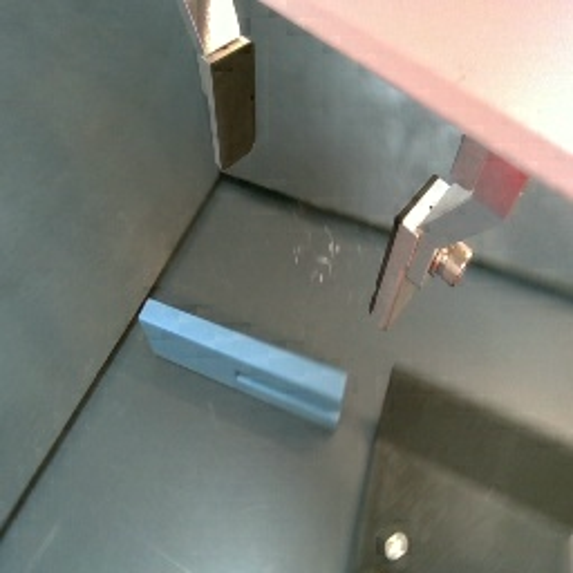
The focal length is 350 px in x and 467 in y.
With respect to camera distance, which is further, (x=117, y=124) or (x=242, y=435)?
(x=117, y=124)

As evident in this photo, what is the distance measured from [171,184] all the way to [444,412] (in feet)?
0.886

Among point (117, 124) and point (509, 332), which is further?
point (117, 124)

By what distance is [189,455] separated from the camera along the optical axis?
0.245 meters

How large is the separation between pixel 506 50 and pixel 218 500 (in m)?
0.233

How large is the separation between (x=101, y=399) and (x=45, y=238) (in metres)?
0.099

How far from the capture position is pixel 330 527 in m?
0.221

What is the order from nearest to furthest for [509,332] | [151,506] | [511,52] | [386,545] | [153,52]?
[511,52] → [386,545] → [151,506] → [509,332] → [153,52]

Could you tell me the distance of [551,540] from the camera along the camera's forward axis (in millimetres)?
207

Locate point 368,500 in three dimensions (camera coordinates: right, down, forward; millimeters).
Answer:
(56, 101, 221)

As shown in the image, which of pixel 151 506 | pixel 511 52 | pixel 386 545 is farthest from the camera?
pixel 151 506

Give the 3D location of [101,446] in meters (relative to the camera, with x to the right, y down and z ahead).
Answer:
(-0.128, 0.085, 0.250)

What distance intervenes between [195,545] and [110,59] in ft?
0.984

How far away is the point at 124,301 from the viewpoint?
0.950 feet

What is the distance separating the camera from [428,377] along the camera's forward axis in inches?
10.44

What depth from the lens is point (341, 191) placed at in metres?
0.336

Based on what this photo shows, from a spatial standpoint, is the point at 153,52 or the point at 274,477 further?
the point at 153,52

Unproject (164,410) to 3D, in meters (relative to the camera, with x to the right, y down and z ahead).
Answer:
(-0.086, 0.068, 0.261)

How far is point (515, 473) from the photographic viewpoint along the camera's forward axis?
213mm

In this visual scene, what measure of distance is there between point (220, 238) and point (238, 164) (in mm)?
69

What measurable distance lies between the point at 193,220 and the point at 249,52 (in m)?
0.212

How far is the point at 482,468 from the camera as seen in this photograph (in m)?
0.219

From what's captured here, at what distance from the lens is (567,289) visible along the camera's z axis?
28.8cm
